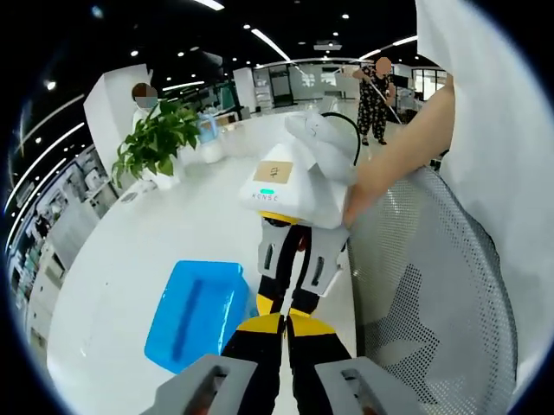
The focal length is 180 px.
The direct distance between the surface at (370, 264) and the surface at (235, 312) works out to 20.6 centimetres.
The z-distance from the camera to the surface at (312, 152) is 9.9 centimetres.
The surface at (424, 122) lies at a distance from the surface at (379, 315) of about 25.9 centimetres.
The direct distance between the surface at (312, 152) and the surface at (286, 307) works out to 21.0 centimetres.
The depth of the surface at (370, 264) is 25.3 centimetres.
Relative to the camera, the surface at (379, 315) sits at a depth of 20.5 centimetres.
